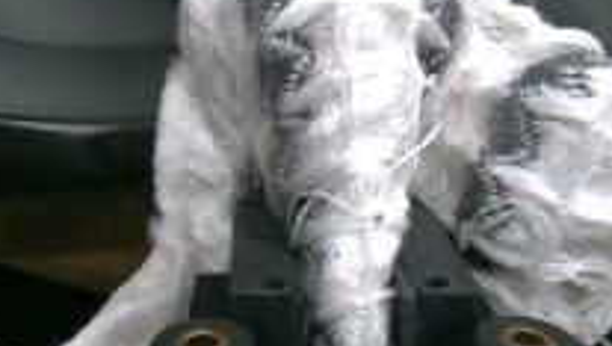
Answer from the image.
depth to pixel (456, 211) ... 10.1cm
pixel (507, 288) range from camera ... 9.8cm
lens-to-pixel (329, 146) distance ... 8.5cm
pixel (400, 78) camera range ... 8.8cm
